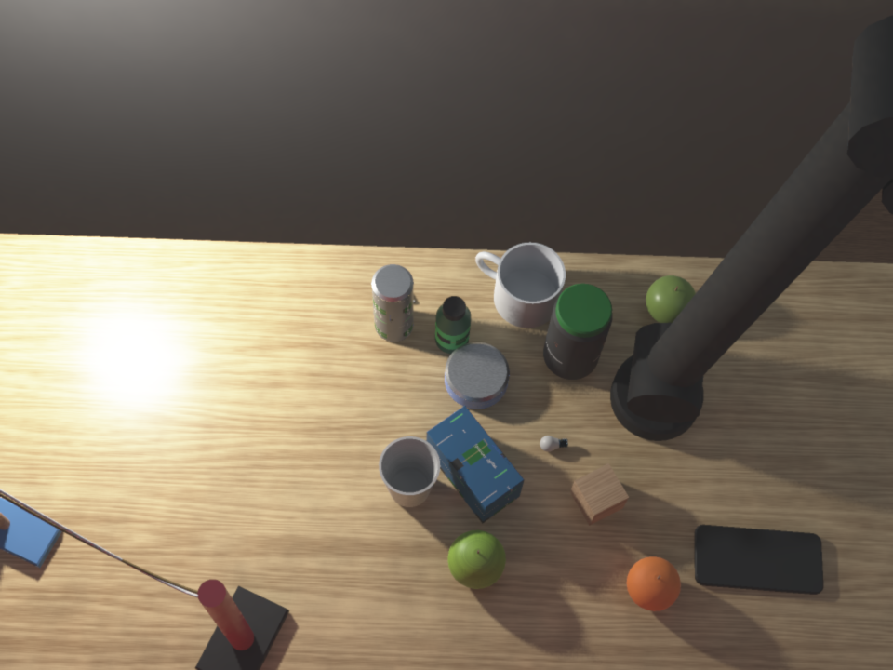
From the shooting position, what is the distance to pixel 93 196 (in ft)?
7.169

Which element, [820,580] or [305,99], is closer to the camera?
[820,580]

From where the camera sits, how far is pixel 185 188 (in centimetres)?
215.1

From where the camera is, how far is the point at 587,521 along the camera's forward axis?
1588 mm

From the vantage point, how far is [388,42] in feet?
5.794

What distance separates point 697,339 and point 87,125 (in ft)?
3.548

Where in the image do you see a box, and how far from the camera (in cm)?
(474, 464), 154.0 cm

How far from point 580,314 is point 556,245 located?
2.555 ft

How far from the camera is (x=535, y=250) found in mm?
1677

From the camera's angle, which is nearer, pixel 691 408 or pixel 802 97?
pixel 691 408

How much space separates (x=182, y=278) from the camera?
5.628 feet

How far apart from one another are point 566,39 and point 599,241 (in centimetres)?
60.2

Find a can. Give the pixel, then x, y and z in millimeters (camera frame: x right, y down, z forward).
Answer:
(393, 302), at (-67, -40, 1568)

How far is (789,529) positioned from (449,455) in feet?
1.470

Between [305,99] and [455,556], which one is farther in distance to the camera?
[305,99]

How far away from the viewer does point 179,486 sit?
5.234 ft

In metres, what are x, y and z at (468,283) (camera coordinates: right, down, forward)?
(0.030, -0.071, 1.724)

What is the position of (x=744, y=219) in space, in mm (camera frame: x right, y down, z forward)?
(527, -205, 2201)

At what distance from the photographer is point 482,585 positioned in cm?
151.3
